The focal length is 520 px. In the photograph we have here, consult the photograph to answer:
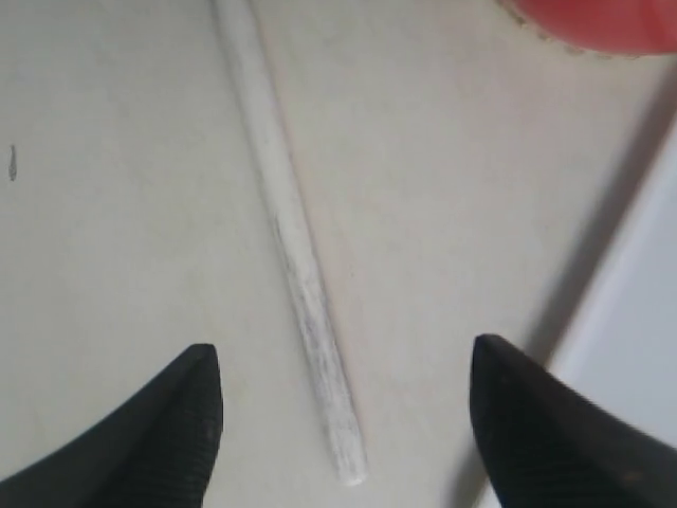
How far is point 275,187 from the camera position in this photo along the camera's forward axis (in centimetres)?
21.1

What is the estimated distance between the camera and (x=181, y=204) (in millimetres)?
207

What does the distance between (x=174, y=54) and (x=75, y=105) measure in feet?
0.139

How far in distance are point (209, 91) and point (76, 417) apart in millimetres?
137

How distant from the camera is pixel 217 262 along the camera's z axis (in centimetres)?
20.8

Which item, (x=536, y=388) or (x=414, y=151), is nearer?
(x=536, y=388)

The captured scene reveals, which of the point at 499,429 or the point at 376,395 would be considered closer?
the point at 499,429

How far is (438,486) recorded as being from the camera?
0.716ft

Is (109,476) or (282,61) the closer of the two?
(109,476)

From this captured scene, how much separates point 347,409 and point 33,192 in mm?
148

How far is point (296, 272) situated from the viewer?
0.211 m

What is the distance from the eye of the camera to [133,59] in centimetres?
20.6

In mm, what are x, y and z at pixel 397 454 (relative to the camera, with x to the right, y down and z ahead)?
(25, 91, 216)

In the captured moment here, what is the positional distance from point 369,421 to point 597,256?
12.0 centimetres

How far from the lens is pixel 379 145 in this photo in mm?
216

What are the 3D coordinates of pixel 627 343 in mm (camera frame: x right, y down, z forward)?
(126, 47, 227)

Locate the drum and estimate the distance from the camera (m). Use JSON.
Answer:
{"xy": [603, 28], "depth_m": 0.187}

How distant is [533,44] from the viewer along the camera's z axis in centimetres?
22.5
